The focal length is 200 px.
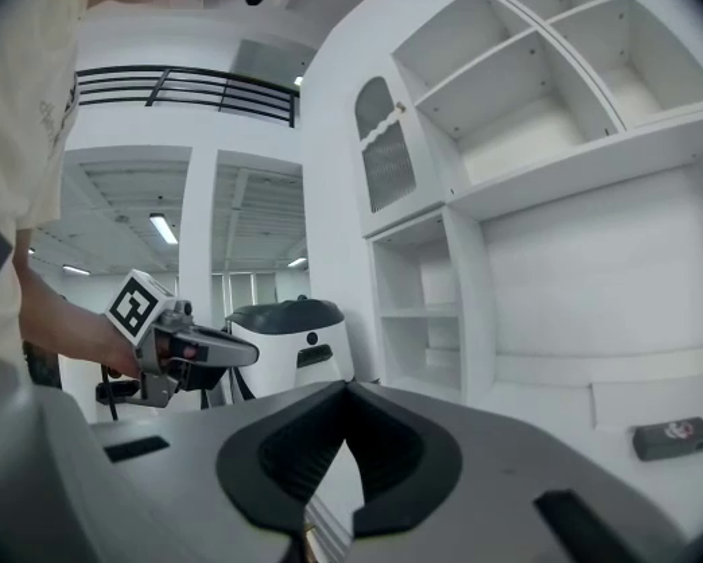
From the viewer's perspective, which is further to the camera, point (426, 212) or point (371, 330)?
point (371, 330)

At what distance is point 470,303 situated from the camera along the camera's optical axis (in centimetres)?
44.7

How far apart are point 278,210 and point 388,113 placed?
2974 millimetres

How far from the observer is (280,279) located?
633.0 centimetres

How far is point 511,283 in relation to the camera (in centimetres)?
52.3

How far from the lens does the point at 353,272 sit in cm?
117.7

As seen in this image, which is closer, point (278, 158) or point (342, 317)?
point (342, 317)

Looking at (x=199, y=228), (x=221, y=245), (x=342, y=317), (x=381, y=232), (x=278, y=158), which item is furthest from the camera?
(x=221, y=245)

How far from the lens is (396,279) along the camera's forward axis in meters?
0.710

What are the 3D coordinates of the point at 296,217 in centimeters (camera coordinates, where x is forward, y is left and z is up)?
(349.7, 98.4, 115.9)

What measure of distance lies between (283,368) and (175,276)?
21.779 ft

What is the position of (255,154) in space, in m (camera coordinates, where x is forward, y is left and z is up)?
(1.525, 0.856, 1.138)

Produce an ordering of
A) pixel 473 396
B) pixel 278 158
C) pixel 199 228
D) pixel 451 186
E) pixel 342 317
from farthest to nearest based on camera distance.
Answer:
pixel 278 158 > pixel 199 228 > pixel 342 317 > pixel 451 186 > pixel 473 396

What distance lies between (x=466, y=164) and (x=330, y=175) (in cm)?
99.2

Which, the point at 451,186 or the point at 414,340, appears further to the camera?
the point at 414,340

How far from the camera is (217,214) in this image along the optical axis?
8.806 ft

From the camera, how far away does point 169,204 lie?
7.004 feet

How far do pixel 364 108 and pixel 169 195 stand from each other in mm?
2921

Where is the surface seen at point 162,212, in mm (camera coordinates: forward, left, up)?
(2162, 2703, 988)

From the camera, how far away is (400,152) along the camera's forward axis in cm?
51.6

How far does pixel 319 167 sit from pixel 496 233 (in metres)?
1.390

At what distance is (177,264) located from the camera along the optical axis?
4705 millimetres

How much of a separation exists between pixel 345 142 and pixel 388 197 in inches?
35.51
